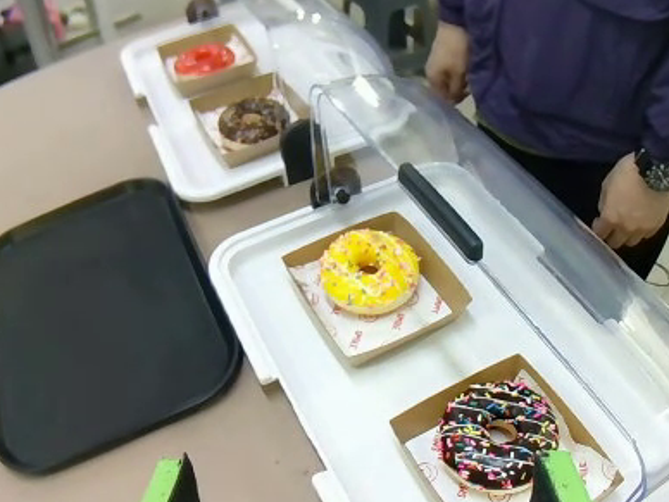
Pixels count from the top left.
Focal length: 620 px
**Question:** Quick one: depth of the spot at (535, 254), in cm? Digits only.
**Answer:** 43.5

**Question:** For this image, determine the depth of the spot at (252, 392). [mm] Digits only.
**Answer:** 542

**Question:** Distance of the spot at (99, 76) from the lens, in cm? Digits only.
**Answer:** 97.4

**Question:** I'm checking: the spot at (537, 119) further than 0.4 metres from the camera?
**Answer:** Yes.

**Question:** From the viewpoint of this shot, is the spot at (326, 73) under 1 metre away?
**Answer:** Yes.

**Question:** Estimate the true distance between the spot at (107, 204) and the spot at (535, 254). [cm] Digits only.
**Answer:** 52.9

